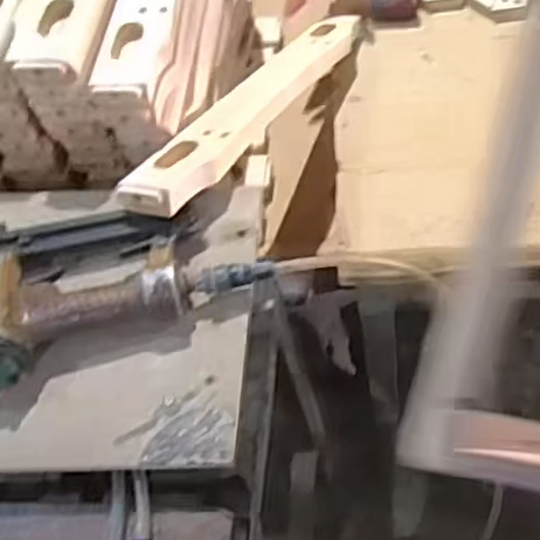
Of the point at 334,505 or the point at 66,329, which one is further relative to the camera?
the point at 334,505

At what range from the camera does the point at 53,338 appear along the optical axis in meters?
0.635

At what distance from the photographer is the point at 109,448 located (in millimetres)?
619

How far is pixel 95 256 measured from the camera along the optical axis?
735mm

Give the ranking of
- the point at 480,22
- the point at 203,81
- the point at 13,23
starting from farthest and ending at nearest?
1. the point at 480,22
2. the point at 203,81
3. the point at 13,23

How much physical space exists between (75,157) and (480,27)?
583 millimetres

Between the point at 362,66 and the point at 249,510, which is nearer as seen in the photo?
the point at 249,510

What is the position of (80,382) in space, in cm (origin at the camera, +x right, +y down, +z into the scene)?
(-16.1, 9.5, 64.7)

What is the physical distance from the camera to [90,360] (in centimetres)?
65.1

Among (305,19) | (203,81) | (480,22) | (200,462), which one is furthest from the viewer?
(305,19)

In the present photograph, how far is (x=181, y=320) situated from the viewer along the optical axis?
651 millimetres

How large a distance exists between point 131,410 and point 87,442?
1.64 inches

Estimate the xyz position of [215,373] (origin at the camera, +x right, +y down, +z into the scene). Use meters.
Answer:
(-0.044, 0.088, 0.626)

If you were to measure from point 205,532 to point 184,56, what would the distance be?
1.580 ft

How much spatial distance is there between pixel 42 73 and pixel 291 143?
43.4 centimetres

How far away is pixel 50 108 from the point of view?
724mm

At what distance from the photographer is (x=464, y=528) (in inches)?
52.17

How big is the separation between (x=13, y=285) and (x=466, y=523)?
1011mm

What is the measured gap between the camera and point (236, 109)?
0.764m

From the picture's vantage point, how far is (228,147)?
2.304 feet

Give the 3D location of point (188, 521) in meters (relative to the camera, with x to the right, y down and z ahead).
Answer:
(-0.064, 0.207, 0.620)

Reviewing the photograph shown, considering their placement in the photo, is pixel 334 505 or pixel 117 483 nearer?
pixel 117 483

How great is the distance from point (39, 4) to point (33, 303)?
1.001 feet
